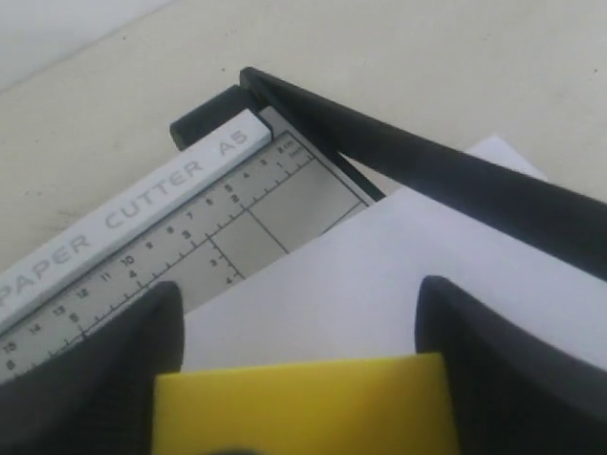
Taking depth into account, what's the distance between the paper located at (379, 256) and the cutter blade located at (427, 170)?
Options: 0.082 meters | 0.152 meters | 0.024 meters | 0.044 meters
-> 0.044 meters
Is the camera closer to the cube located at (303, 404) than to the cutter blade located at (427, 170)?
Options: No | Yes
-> Yes
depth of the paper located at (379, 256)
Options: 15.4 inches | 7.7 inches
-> 7.7 inches
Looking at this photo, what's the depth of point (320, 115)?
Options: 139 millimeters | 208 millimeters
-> 208 millimeters
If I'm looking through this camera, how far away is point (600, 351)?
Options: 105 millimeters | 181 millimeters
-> 181 millimeters
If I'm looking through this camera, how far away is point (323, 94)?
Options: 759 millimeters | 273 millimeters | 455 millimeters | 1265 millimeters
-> 273 millimeters
